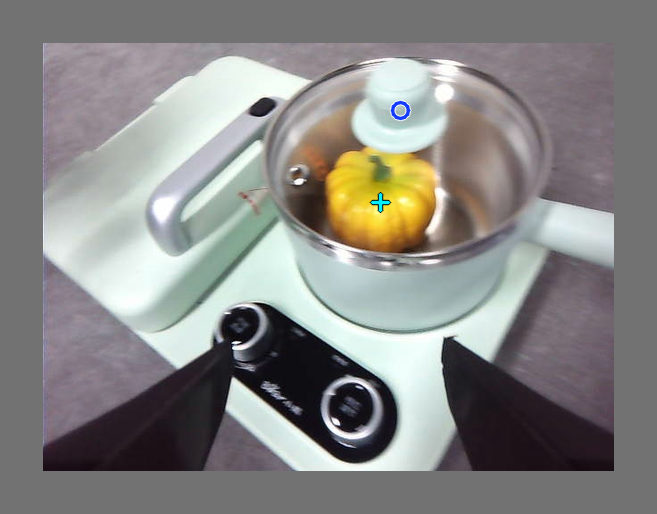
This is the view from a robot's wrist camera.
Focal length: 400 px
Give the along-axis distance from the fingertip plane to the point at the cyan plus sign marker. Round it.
The point at the cyan plus sign marker lies ahead of the gripper tips, along the gripper axis, by 6 in.

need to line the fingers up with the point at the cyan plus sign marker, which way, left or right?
With the gripper as reference, the point at the cyan plus sign marker sits to the right.

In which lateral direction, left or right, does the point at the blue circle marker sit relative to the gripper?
The side of the gripper that the point at the blue circle marker is on is the right.

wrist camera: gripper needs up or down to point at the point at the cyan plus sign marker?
In the camera picture, the jaws need to travel toward the point at the cyan plus sign marker by going up.

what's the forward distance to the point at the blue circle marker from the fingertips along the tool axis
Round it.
Projected onto the approach axis, the distance from the fingertips to the point at the blue circle marker comes to 4 in.

